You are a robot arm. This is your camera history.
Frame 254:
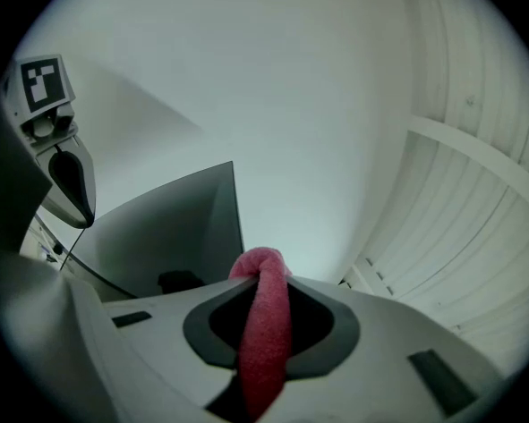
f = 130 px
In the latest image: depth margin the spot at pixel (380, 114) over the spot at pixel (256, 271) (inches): 13.2
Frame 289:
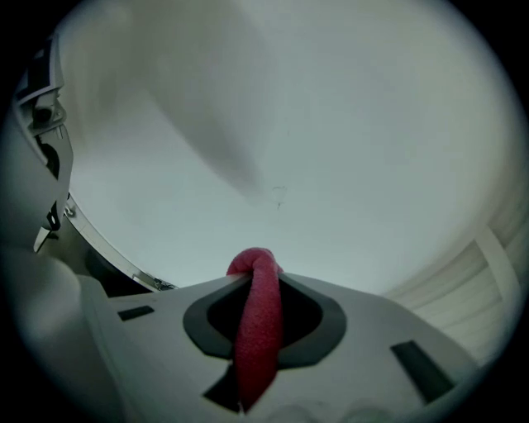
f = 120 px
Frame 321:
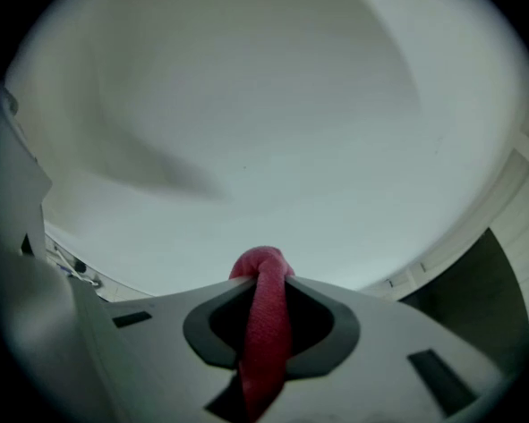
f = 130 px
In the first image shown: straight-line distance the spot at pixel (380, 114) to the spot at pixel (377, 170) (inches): 13.6
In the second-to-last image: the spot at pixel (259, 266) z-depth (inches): 3.8
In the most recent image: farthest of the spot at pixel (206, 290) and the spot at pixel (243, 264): spot at pixel (243, 264)
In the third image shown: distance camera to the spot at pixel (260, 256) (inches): 4.2
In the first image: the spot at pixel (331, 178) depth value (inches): 25.2
